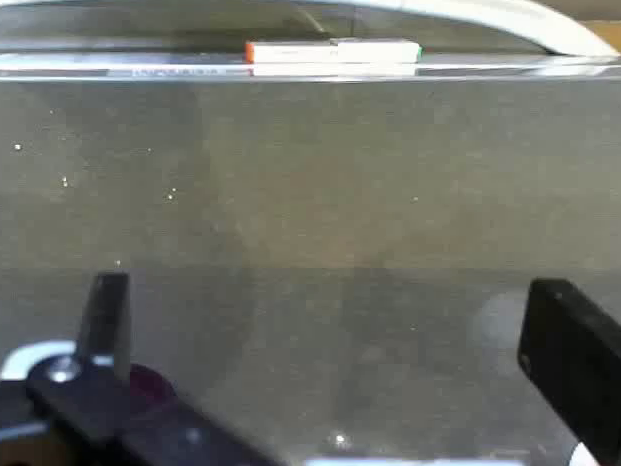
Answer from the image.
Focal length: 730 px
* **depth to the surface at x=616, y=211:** 445 millimeters.
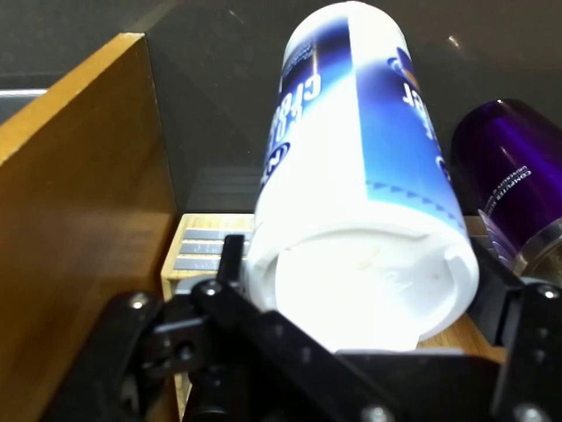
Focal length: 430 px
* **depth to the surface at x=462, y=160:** 329 millimeters.
